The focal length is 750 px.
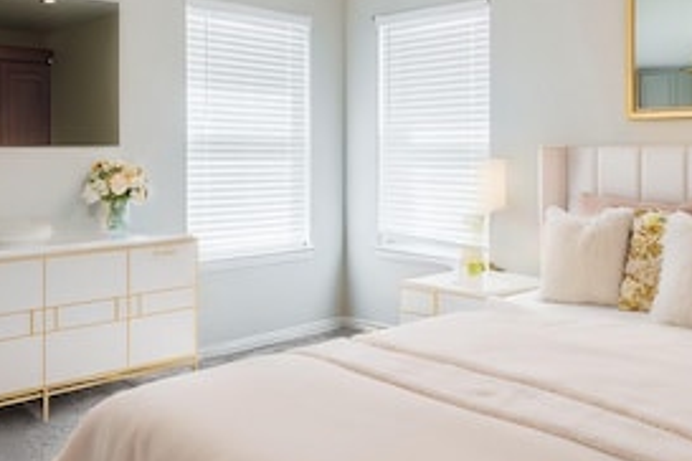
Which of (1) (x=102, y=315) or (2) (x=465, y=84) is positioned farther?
(2) (x=465, y=84)

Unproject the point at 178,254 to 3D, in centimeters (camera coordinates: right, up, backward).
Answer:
(-85, -11, -395)

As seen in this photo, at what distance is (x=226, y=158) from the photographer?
4.60 meters

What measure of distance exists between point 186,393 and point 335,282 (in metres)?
3.24

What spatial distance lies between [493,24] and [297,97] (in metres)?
1.39

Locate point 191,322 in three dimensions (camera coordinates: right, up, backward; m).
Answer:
(-0.80, -0.46, -4.04)

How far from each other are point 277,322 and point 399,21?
6.83ft

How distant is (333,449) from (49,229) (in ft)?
8.61

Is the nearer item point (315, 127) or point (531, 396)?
point (531, 396)

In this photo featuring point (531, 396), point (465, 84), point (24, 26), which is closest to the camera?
point (531, 396)

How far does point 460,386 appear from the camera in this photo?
200 centimetres

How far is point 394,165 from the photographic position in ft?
16.1

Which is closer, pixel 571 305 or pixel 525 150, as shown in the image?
pixel 571 305

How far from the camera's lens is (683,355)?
87.8 inches

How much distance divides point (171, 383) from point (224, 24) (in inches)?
115

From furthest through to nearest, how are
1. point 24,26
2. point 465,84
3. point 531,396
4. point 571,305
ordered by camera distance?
point 465,84 > point 24,26 > point 571,305 > point 531,396

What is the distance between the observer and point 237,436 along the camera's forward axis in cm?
173

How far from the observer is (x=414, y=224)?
4.82 meters

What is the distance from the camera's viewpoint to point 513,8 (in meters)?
4.07

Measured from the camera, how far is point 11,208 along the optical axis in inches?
149

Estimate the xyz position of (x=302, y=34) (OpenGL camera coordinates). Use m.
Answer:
(-0.28, 1.30, -4.87)

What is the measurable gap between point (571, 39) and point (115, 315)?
2.69 m

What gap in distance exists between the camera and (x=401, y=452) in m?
1.62
